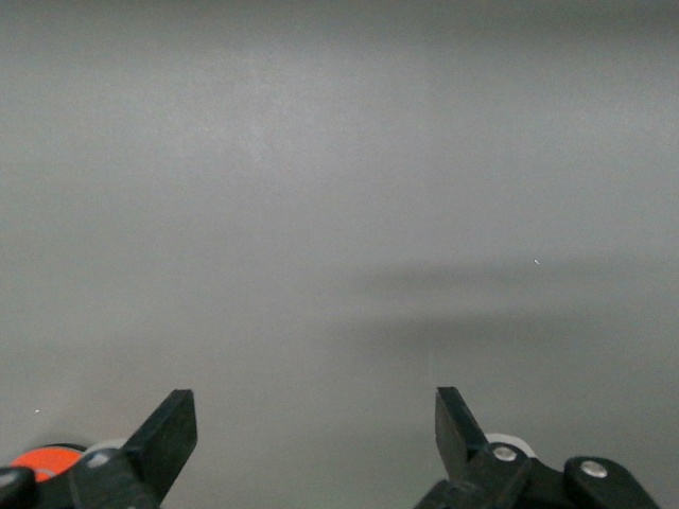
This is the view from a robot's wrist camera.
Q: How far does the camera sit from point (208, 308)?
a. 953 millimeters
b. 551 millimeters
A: b.
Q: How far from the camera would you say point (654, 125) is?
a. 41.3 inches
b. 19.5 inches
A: b.
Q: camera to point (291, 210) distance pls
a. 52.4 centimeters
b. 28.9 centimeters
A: a.
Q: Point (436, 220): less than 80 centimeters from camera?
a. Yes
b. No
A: a.
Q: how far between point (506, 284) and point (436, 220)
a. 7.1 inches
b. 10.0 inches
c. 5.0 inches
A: c.
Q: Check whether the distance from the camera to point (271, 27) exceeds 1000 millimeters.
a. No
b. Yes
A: a.
